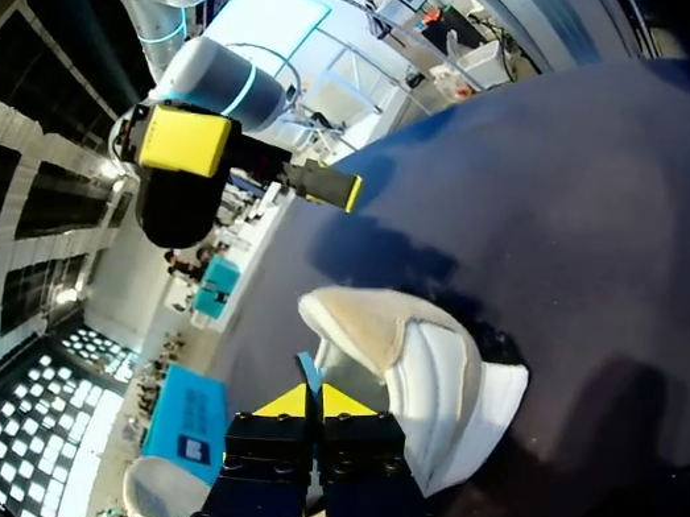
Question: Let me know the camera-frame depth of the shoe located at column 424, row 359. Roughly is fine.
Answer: I'd estimate 9 cm.

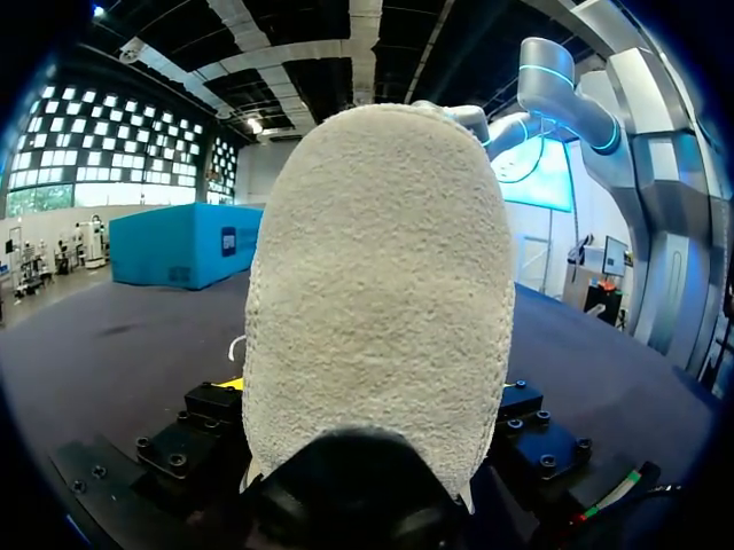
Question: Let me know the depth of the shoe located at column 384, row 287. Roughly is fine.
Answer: I'd estimate 4 cm.

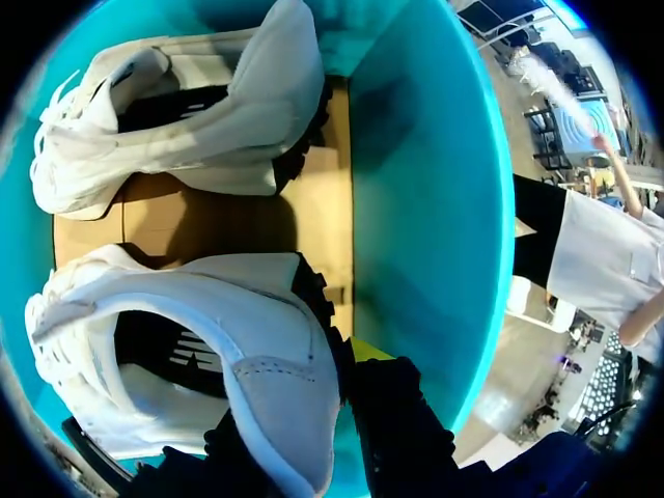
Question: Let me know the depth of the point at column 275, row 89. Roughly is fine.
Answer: I'd estimate 6 cm.

